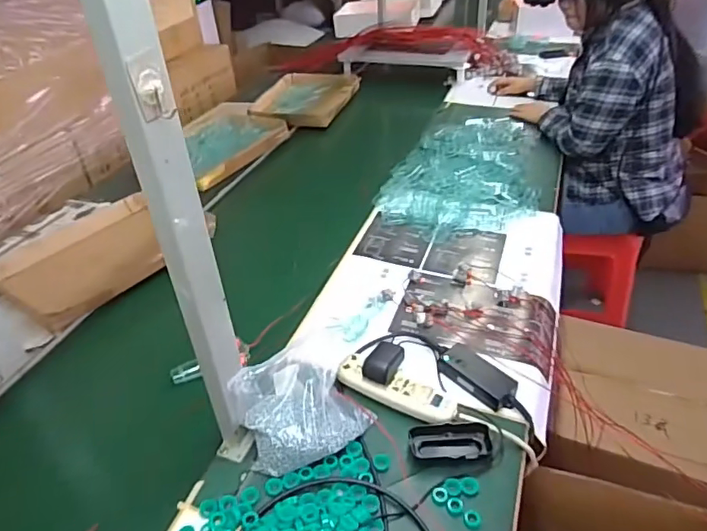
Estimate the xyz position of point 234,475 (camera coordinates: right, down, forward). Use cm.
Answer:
(-16.0, 28.2, 70.9)

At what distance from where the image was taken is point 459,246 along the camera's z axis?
1.123 m

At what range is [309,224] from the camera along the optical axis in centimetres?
168.7

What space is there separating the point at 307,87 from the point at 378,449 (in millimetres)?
1550

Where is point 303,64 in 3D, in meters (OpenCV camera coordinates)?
(-0.224, -0.904, 2.363)

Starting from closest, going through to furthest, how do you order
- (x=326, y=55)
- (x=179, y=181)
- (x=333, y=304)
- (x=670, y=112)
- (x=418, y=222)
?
1. (x=179, y=181)
2. (x=333, y=304)
3. (x=418, y=222)
4. (x=670, y=112)
5. (x=326, y=55)

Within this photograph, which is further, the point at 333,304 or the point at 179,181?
the point at 333,304

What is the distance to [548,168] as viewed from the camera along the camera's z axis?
4.514 ft

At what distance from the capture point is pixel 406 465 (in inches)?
28.06

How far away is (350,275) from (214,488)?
1.576 feet

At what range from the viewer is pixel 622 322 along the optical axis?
1705 millimetres

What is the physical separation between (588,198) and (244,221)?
997 millimetres

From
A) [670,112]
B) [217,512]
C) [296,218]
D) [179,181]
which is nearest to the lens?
[179,181]

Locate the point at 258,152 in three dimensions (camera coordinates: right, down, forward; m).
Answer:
(-0.271, -0.323, 1.503)

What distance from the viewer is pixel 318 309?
0.975 m

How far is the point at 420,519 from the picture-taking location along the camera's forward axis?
0.649 meters

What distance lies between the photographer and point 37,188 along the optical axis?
1398 mm

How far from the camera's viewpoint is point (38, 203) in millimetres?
1407

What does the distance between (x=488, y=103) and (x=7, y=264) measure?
1492mm

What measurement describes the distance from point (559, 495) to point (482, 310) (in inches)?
17.37

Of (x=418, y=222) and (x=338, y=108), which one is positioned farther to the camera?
(x=338, y=108)

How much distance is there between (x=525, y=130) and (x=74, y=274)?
1.292 meters

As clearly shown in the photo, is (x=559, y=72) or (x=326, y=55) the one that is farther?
(x=326, y=55)
